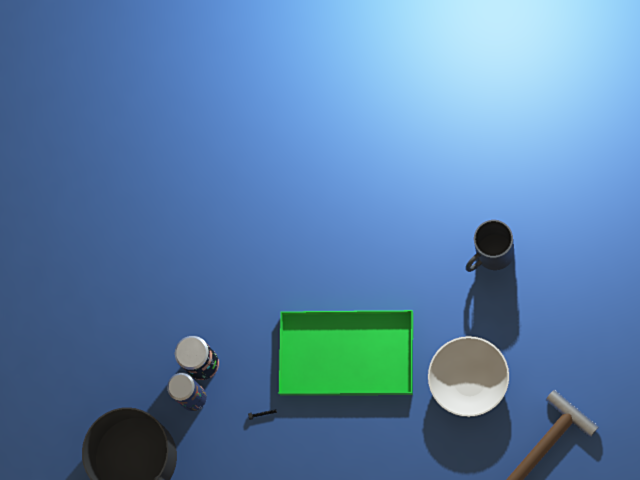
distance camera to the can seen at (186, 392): 3.5 metres
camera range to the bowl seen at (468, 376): 3.6 metres
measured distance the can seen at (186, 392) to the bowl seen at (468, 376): 0.5 metres
